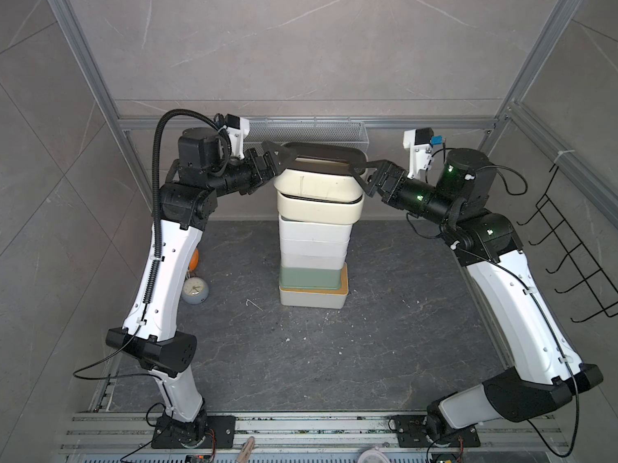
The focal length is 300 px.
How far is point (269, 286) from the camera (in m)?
1.031
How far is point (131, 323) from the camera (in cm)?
44.6
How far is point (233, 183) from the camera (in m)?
0.545
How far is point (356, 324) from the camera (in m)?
0.944
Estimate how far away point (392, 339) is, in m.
0.915
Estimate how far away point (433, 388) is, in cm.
82.5
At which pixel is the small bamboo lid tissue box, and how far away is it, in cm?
(299, 261), 82.7 cm
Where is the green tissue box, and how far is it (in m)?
(290, 277), 0.885 m
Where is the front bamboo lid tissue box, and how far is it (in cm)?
(291, 248), 78.1 cm
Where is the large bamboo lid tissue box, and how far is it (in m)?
(319, 298), 0.932 m
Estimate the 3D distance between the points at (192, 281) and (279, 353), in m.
0.374
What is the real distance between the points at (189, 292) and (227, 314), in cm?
14.3
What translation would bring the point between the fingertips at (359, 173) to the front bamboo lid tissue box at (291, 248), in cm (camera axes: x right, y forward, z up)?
-13.9, 17.5, -15.5
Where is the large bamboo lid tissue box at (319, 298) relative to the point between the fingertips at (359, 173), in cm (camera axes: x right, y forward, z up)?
-5.1, 32.5, -31.4
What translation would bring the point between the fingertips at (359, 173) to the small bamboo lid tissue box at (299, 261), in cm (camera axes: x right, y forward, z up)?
-11.6, 22.1, -19.1
